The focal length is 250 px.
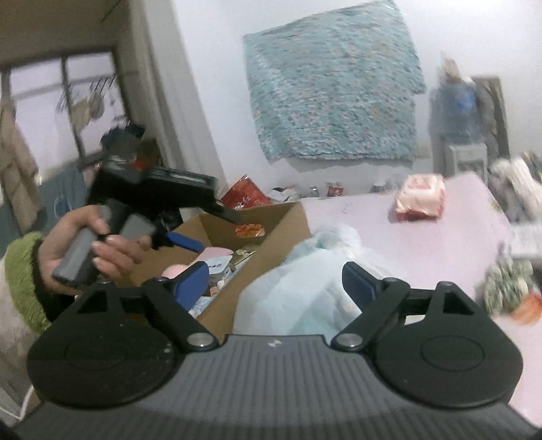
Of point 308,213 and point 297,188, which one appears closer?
point 308,213

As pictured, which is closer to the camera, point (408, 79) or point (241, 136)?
point (408, 79)

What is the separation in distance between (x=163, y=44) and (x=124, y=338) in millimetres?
2235

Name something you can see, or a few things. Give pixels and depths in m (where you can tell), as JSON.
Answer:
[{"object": "box", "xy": [271, 219]}, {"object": "pink-red wipes pack", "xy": [420, 198], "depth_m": 0.541}, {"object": "translucent plastic bag", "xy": [305, 280]}]

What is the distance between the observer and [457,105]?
1177 mm

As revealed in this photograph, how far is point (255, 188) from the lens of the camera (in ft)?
6.196

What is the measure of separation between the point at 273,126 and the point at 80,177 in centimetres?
210.8

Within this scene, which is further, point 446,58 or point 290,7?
point 290,7

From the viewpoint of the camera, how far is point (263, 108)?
6.862 ft

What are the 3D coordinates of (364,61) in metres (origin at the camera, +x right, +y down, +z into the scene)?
(0.644, -1.066, 1.553)

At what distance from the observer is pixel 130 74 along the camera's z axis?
2.439 meters

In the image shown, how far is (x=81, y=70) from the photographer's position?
2.056 metres

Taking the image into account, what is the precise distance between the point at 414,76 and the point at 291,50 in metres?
0.988

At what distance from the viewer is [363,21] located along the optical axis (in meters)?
1.407

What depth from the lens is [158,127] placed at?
1832 mm

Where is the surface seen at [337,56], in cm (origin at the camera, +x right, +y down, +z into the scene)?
(46.5, -114.2, 163.6)

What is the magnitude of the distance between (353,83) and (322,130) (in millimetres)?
456

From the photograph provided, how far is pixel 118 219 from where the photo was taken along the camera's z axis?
0.262 metres
